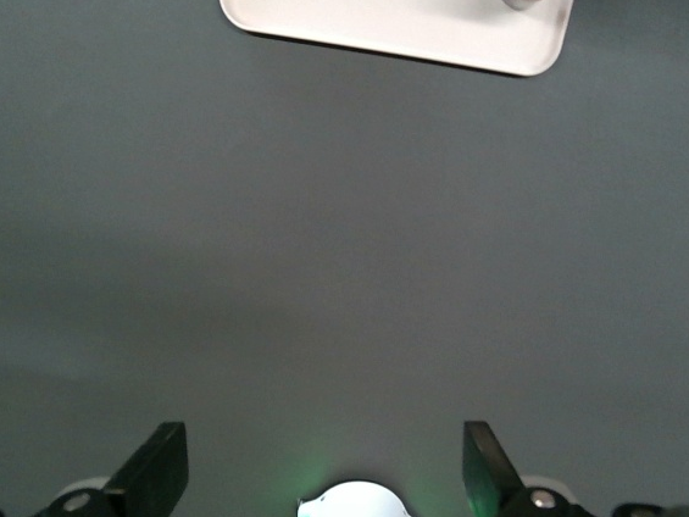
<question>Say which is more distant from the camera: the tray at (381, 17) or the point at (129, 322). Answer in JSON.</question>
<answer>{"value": "point at (129, 322)"}</answer>
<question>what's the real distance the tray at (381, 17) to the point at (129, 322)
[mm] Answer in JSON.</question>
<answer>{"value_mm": 478}</answer>
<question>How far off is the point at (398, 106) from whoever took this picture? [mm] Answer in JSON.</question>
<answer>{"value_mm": 535}</answer>
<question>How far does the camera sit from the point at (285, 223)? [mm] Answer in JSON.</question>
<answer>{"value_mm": 571}</answer>
